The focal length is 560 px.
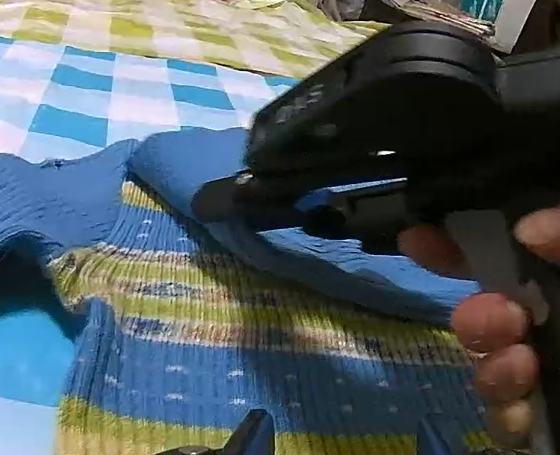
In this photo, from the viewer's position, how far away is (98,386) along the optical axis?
17.9cm

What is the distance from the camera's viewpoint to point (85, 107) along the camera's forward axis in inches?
16.52

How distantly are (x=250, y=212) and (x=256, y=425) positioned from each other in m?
0.110

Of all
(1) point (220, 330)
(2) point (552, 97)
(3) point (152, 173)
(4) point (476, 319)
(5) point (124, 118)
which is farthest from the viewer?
(5) point (124, 118)

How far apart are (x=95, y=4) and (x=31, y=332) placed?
74.8 cm

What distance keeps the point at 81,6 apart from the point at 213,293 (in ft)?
2.239

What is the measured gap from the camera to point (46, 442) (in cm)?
15.9

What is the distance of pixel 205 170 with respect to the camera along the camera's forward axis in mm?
288

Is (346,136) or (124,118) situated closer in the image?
(346,136)

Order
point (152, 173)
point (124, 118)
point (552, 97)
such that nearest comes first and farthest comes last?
point (552, 97)
point (152, 173)
point (124, 118)

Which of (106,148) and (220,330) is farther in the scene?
(106,148)

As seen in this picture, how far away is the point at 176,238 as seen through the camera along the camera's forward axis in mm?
268

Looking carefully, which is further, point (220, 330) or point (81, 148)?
point (81, 148)

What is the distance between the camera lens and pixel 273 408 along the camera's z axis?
7.92 inches

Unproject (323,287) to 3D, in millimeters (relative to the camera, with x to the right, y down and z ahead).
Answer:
(20, 27, 254)

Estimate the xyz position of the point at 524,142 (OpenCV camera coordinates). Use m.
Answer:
(0.066, -0.025, 0.145)

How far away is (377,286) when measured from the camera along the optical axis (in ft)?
0.841

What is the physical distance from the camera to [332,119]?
160 mm

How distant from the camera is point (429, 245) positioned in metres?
0.195

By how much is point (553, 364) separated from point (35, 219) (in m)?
0.205

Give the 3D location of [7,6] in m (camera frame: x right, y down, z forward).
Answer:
(-0.376, -0.308, 0.665)

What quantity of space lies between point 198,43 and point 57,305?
547 millimetres

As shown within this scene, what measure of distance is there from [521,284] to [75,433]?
14.7 cm
